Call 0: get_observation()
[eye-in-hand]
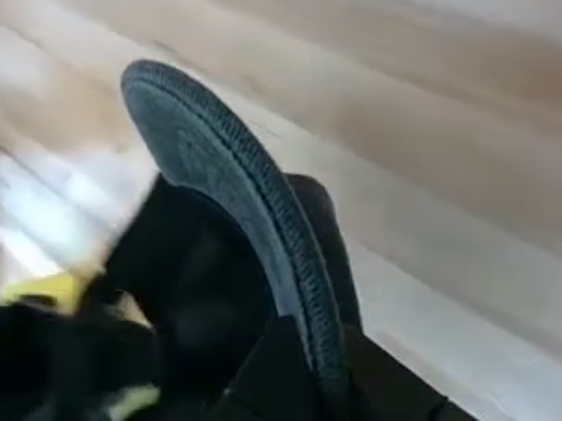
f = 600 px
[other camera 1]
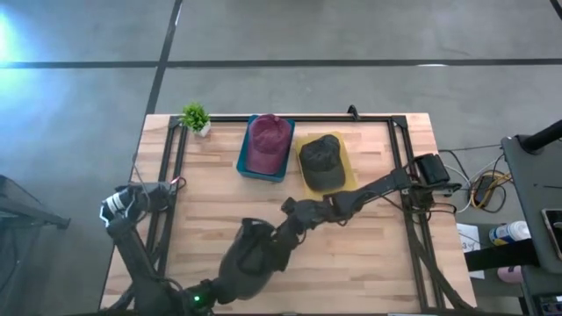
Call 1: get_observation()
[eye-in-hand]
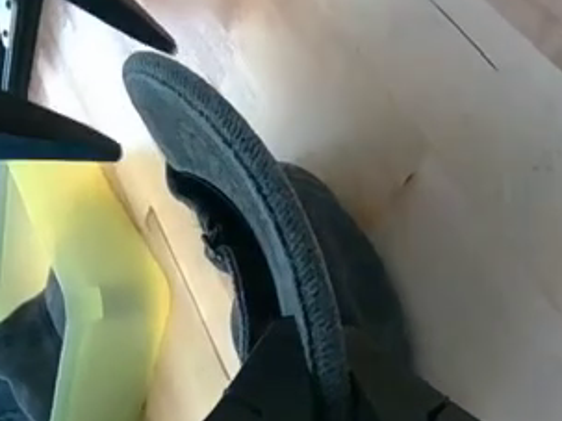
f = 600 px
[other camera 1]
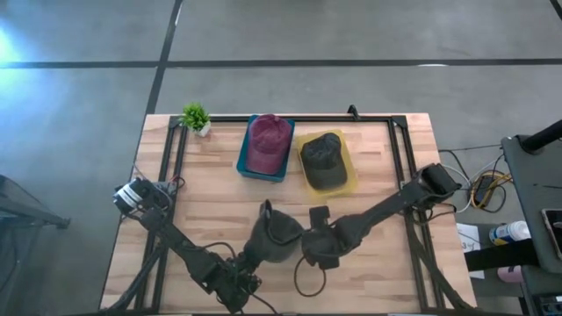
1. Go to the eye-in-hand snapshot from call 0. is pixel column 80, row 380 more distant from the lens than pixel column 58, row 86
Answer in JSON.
{"answer": false}
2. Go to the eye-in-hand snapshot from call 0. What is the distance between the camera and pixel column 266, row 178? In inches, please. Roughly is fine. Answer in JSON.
{"answer_in": 4}
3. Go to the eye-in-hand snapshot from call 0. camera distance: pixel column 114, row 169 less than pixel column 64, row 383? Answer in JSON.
{"answer": false}
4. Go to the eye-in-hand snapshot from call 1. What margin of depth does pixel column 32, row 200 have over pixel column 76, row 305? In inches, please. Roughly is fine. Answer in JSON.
{"answer_in": 2}
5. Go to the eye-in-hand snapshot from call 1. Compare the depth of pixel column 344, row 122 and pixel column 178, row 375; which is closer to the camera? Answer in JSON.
{"answer": "pixel column 344, row 122"}
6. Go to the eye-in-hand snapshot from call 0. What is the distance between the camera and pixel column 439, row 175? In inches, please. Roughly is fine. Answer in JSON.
{"answer_in": 11}
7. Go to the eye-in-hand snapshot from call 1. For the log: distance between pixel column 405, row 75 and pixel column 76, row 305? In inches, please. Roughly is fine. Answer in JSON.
{"answer_in": 9}
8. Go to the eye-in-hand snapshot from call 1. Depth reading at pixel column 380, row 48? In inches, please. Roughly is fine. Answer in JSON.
{"answer_in": 8}
